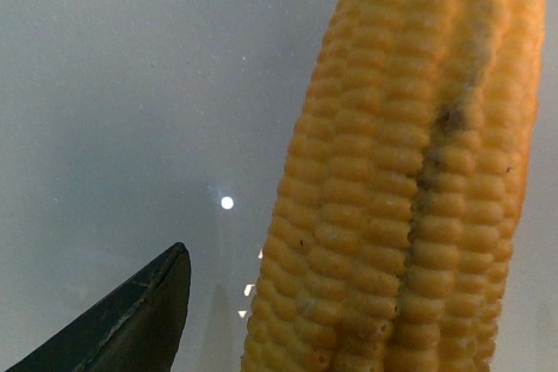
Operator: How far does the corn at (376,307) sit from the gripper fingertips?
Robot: It's 3.1cm.
